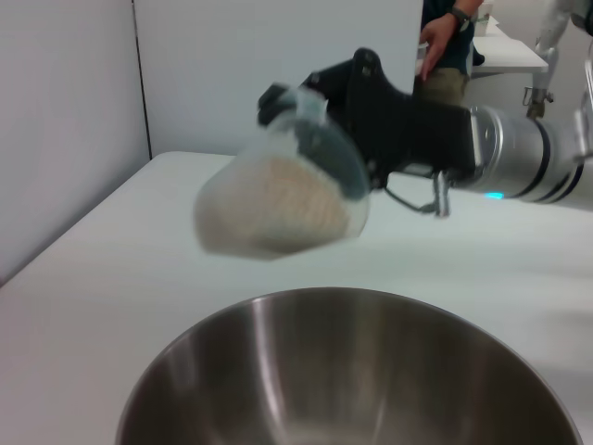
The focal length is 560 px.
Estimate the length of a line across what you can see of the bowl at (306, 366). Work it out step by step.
Real span ≈ 20.2 cm
Edge pixels: (149, 366), (529, 366)
Apparent span = 529 - 149 = 380 px
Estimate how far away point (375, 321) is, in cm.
36.2
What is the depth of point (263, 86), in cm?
79.1
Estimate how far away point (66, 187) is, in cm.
64.7
